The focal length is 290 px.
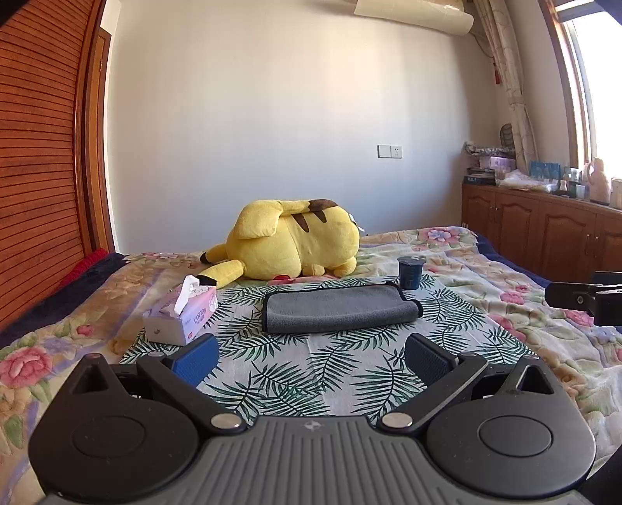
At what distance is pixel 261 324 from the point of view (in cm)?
52.8

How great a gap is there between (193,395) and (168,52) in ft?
7.12

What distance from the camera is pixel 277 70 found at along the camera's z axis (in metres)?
1.50

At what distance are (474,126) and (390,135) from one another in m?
0.72

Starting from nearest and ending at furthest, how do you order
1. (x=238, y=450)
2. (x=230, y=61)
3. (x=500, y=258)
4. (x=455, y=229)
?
(x=238, y=450), (x=500, y=258), (x=455, y=229), (x=230, y=61)

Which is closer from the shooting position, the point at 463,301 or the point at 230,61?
the point at 463,301

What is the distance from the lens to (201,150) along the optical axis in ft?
5.27

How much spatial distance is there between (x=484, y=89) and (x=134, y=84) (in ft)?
8.38

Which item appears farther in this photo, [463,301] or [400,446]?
[463,301]

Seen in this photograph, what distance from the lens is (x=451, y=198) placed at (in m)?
1.89

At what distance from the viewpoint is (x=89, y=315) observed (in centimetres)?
51.0

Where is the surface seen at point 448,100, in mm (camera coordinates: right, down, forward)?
(965, -1214, 1662)

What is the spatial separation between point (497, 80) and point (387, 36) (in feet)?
3.06

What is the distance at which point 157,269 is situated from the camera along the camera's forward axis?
83.7 centimetres

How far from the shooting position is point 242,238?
2.440 feet

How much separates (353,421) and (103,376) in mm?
75

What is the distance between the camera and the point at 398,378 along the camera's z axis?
362mm

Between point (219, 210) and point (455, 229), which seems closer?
point (455, 229)

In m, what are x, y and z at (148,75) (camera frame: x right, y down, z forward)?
(-1.110, -1.298, 1.370)

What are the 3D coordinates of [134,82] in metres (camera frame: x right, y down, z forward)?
(-1.219, -1.269, 1.364)

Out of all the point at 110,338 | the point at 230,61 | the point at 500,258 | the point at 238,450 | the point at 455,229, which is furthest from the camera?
the point at 230,61

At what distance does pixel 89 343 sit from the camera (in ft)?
1.40

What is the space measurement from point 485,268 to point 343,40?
1691mm
